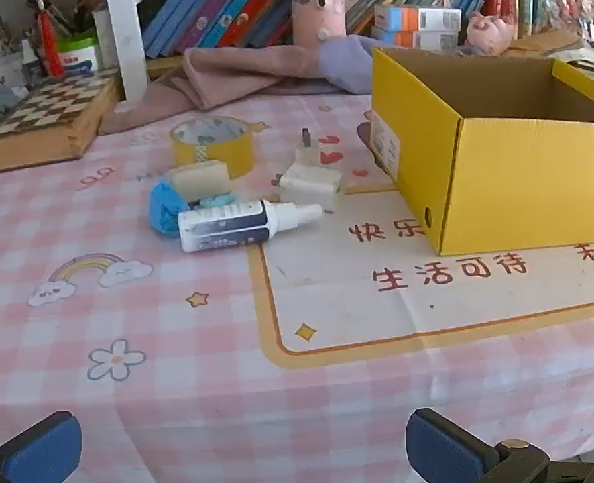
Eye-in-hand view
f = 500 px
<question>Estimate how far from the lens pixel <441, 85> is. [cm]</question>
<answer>Close to 53.7 cm.</answer>
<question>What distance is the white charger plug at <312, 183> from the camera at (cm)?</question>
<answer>The camera is 45.2 cm from the white charger plug at <312, 183>.</answer>
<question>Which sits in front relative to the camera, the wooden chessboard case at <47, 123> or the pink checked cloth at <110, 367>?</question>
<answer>The pink checked cloth, I think.</answer>
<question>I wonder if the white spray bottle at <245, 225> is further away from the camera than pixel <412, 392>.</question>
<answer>Yes</answer>
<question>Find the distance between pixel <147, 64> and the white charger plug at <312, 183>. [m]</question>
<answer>They're about 0.501 m apart.</answer>
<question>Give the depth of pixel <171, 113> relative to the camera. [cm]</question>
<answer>Its depth is about 68.4 cm.</answer>
